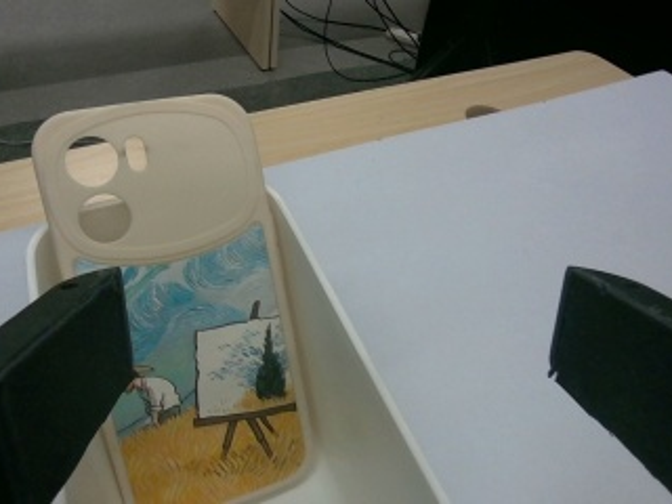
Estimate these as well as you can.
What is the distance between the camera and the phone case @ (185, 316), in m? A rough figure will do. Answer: 0.18 m
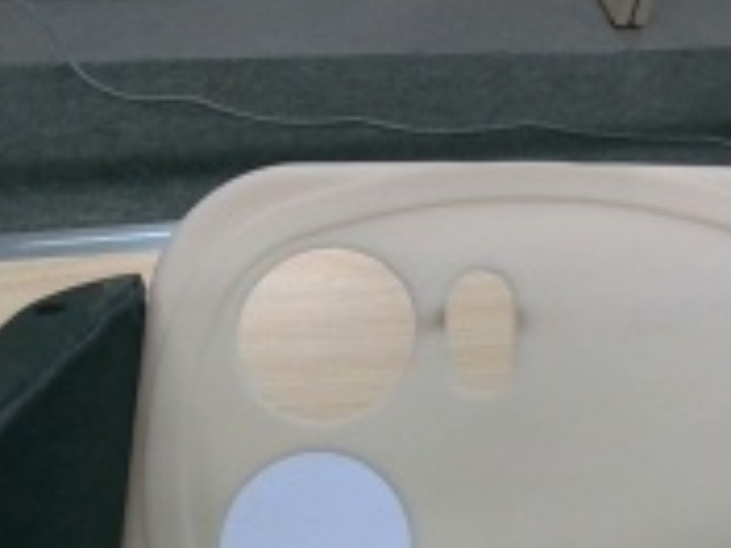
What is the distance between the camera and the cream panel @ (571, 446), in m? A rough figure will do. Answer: 0.09 m
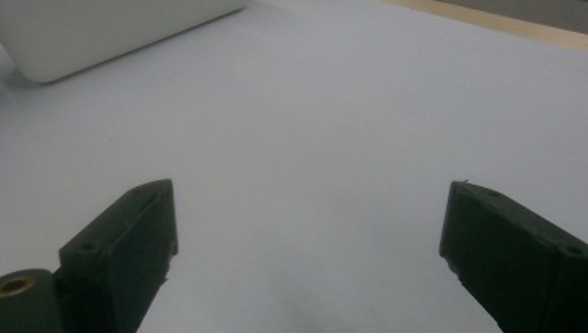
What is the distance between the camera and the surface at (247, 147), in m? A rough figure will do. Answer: 0.25 m
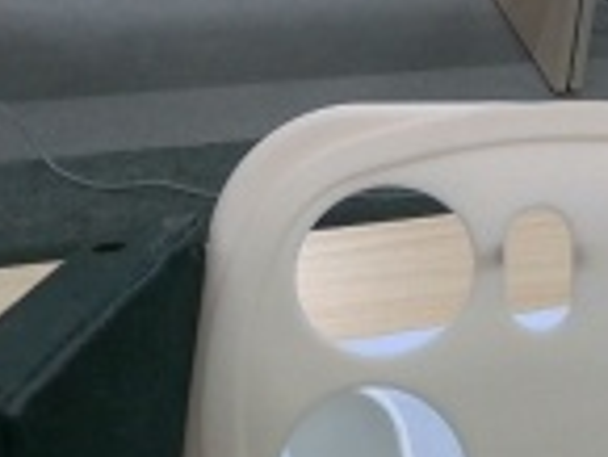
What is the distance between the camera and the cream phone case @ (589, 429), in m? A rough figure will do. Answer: 0.09 m
